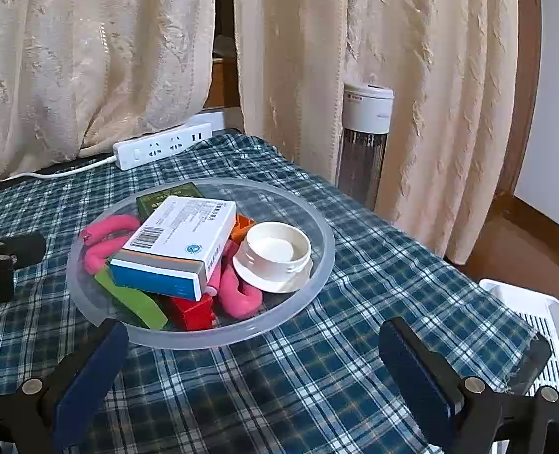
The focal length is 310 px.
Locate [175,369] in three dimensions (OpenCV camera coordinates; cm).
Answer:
(-6.5, 9.2, 17.5)

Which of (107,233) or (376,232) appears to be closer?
(107,233)

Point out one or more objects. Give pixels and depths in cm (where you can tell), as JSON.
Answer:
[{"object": "white cap", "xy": [274, 255], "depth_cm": 23.4}, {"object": "red block", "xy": [194, 312], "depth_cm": 18.5}, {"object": "tall heater", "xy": [366, 140], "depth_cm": 64.7}, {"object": "clear plastic bowl", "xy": [326, 252]}, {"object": "white slatted rack", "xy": [552, 329]}, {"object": "white power strip", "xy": [164, 145], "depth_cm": 49.7}]

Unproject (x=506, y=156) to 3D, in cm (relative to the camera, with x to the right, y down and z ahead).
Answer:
(164.4, -50.8, 172.1)

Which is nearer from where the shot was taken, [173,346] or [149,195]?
[173,346]

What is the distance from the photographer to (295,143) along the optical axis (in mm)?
638

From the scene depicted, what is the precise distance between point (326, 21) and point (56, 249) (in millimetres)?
557

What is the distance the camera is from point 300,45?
51.7cm

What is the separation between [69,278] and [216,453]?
16.5 cm

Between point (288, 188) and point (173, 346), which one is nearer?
point (173, 346)

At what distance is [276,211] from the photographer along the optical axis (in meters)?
0.35

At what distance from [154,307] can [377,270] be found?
191mm

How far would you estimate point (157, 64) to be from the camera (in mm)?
401

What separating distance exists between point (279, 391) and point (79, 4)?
1.971ft

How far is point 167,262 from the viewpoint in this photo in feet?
0.61

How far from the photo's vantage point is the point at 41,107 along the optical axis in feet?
1.21

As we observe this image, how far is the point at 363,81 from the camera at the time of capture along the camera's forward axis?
746 millimetres

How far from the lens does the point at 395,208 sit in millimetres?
914
